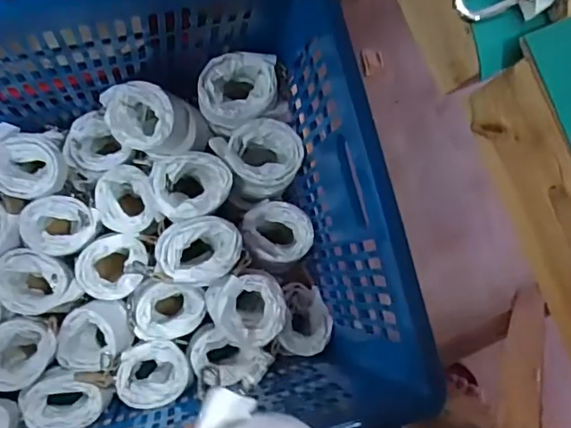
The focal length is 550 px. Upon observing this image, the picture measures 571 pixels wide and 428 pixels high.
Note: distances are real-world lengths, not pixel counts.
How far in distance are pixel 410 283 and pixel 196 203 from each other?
12.07 inches

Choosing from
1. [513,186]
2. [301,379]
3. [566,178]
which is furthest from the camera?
[301,379]

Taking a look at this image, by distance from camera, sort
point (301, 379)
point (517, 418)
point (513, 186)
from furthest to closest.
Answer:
point (301, 379) → point (517, 418) → point (513, 186)

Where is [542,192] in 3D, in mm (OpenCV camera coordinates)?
(123, -10, 271)

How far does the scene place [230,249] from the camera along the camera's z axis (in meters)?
0.71

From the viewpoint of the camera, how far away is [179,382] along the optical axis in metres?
0.76

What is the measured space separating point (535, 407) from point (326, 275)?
399 millimetres

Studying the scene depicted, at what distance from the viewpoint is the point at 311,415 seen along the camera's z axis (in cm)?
58.3

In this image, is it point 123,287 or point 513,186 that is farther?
point 123,287

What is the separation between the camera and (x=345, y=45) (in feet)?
1.82

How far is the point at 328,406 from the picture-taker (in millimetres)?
594

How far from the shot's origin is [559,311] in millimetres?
296

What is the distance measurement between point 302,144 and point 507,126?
0.47 metres

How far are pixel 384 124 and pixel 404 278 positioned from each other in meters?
0.50

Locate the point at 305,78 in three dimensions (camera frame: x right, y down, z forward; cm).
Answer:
(2.5, -16.9, 68.3)

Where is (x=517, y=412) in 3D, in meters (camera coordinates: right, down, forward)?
(0.182, 0.156, 0.442)

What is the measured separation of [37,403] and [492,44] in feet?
2.46

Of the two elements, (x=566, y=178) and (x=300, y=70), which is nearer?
(x=566, y=178)

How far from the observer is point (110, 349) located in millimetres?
764

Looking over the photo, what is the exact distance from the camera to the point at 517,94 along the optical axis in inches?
10.29

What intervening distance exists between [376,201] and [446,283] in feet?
1.60

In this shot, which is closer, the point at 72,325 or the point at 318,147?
the point at 318,147

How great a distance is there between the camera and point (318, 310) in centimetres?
83.5
